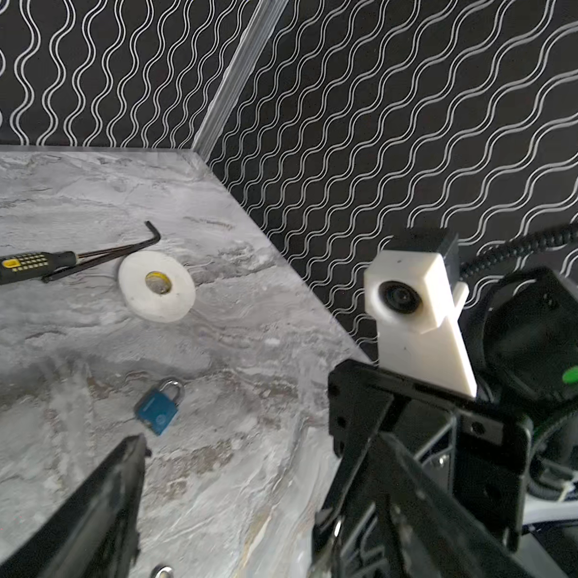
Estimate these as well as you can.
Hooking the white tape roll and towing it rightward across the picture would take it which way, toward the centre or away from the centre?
toward the centre
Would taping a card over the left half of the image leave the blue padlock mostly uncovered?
no
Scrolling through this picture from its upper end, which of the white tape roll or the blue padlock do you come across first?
the white tape roll
